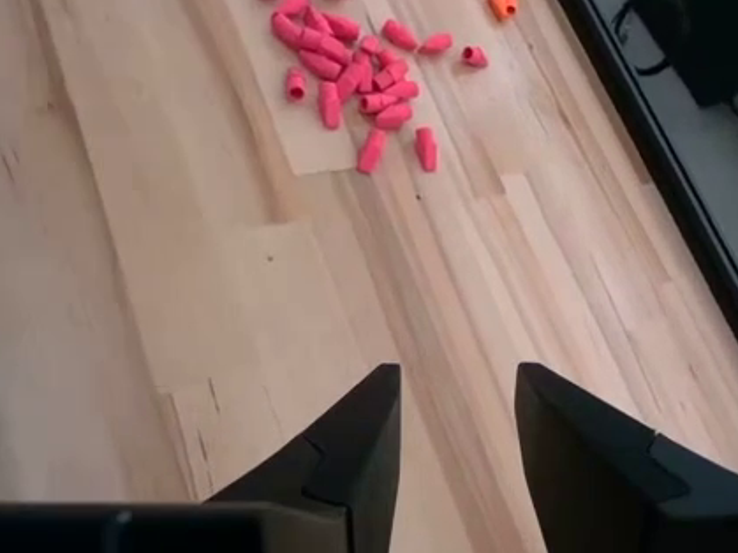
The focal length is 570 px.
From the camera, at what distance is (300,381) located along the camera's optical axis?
0.265 meters

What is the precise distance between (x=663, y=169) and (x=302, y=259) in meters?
0.308

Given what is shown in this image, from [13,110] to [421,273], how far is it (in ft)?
0.673

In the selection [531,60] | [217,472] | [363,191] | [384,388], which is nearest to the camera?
[384,388]

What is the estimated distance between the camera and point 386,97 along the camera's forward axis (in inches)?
13.45

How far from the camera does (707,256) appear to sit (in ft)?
1.368

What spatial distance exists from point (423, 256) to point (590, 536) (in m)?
0.253

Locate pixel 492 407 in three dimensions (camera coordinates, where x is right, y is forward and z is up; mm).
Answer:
(66, 300, -70)

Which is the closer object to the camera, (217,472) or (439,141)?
(217,472)

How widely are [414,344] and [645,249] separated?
214 millimetres

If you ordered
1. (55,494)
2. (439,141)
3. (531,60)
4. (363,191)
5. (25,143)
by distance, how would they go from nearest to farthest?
(55,494), (25,143), (363,191), (439,141), (531,60)

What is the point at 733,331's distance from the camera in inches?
16.10

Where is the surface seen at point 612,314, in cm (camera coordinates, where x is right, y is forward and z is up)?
(15.9, 36.4, -2.5)

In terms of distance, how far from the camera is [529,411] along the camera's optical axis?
0.312 feet

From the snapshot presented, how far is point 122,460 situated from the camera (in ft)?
0.739

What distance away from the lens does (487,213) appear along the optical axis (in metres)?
0.352

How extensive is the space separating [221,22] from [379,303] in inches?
7.15

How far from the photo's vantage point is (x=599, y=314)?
1.179 ft

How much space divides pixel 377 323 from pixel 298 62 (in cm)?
16.1

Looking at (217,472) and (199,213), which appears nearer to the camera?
(217,472)

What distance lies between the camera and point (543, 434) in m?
0.088

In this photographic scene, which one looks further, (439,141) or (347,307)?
(439,141)

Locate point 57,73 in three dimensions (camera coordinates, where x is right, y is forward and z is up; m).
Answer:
(-0.144, 0.277, 0.094)
